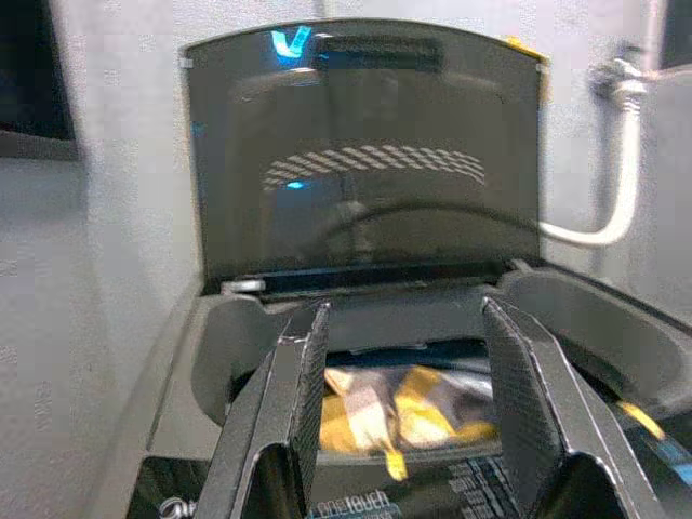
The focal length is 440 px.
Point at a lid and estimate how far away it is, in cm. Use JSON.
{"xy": [359, 143], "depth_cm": 50.8}
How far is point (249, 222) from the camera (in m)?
0.49
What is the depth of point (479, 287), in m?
0.54
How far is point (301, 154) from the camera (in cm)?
49.5
